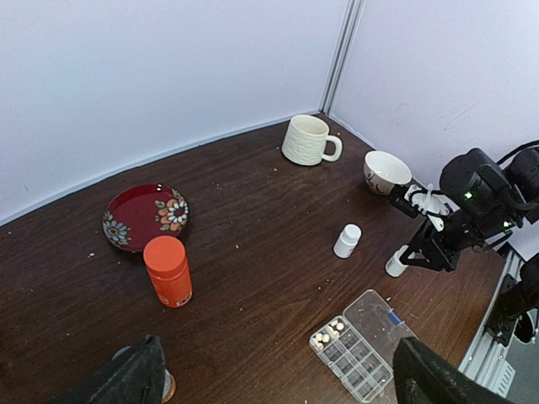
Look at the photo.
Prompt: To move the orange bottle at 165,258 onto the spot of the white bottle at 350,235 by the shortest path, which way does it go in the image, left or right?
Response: right

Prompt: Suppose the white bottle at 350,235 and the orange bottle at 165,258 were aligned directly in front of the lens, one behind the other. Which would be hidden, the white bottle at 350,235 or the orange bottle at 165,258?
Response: the white bottle

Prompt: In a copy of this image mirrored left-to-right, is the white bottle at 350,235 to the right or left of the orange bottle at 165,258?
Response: left

